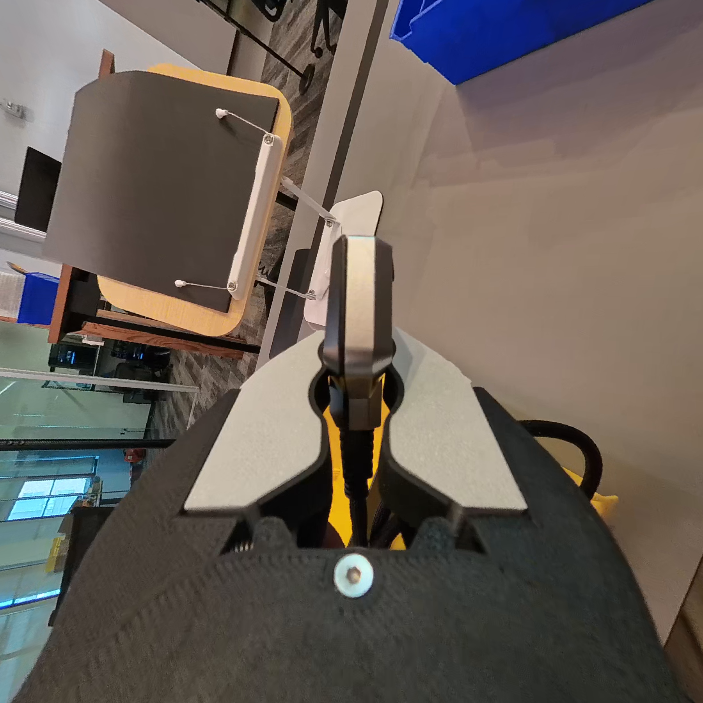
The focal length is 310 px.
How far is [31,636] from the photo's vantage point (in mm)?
3847

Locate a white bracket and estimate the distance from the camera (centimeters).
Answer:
(255, 214), 40.9 centimeters

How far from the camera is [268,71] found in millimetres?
4087

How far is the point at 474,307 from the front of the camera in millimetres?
329

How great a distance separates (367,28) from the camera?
0.62 metres

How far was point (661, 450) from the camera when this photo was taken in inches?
7.85

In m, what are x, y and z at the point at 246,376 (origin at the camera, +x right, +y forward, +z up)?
(-0.926, 2.797, -0.224)

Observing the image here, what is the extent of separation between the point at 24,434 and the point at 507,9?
20.881 feet

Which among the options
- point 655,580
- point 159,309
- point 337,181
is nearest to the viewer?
point 655,580

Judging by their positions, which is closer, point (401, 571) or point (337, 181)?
point (401, 571)

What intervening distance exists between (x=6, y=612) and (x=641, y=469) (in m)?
6.66

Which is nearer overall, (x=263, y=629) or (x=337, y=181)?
(x=263, y=629)

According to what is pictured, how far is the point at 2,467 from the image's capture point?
4.47 m

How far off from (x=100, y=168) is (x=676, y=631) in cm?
82.2

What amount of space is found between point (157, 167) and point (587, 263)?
1.764 ft

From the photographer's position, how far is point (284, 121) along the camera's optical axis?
41.8 centimetres

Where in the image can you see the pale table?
(549, 246)

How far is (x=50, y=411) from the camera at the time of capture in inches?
185.72

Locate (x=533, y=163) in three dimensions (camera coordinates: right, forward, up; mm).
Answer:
(176, 306, 182)
